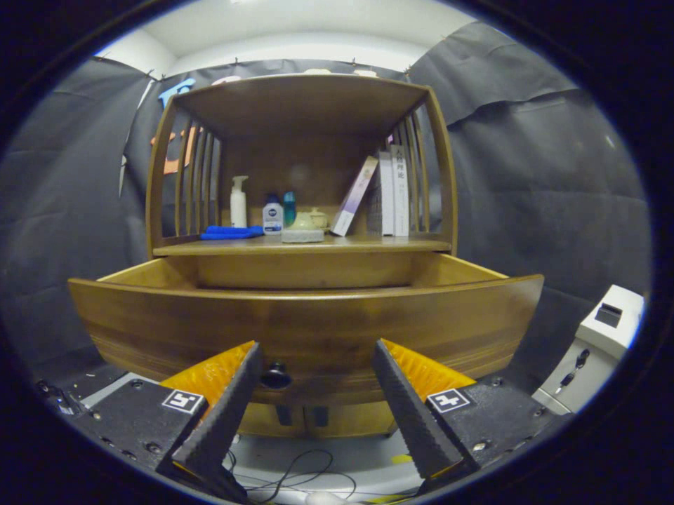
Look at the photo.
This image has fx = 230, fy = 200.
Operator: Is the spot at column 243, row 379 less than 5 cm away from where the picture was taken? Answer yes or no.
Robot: no
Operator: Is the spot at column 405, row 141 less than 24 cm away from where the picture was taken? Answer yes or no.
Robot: no
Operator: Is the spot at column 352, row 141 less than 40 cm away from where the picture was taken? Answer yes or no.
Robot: no
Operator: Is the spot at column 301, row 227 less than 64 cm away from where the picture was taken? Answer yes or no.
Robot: yes
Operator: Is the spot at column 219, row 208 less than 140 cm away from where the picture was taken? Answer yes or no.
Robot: yes
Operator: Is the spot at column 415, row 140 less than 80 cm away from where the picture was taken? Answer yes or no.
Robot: yes
